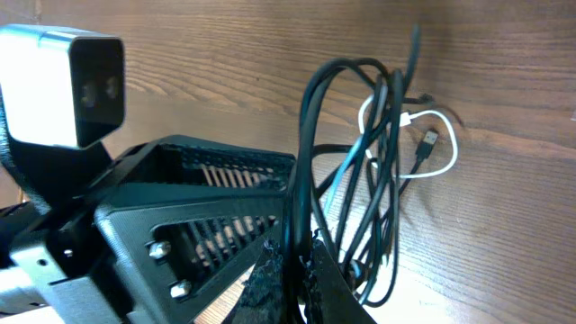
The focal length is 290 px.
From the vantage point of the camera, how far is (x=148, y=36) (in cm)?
54.4

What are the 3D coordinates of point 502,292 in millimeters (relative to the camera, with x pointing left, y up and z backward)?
(-224, -137, -298)

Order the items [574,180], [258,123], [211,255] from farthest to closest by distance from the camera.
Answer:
[258,123], [574,180], [211,255]

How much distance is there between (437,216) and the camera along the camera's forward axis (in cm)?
32.5

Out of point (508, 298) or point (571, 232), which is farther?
point (508, 298)

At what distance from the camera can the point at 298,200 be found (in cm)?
9.0

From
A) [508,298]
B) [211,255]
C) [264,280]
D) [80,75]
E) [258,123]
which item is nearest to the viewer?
[264,280]

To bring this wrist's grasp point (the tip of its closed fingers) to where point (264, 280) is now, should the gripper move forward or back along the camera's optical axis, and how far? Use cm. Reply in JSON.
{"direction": "back", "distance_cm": 2.2}

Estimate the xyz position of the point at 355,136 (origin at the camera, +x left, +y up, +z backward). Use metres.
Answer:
(-0.088, 0.030, -0.368)

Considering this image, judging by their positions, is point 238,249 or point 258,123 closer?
point 238,249

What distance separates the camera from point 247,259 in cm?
13.0

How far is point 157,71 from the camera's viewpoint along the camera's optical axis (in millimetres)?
534

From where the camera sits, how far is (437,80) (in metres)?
0.323

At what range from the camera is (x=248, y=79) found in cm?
44.0

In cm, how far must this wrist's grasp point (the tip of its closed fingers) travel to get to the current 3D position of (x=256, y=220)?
3.6

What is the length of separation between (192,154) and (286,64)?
0.282m

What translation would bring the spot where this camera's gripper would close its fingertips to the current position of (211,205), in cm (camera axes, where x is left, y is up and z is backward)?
(2.9, 1.7, -2.1)

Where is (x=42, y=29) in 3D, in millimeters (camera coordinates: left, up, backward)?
(85, 46, -101)

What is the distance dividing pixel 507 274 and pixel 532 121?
157 mm

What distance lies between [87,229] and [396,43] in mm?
350

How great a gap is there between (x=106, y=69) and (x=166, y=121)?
1.410ft

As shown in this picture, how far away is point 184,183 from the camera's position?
0.567ft

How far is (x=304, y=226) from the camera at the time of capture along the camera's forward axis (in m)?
0.086

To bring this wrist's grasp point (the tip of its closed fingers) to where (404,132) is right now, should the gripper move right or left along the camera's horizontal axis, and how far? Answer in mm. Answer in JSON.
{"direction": "right", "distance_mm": 139}

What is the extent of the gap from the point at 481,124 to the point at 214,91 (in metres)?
0.368

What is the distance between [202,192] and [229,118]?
352 mm
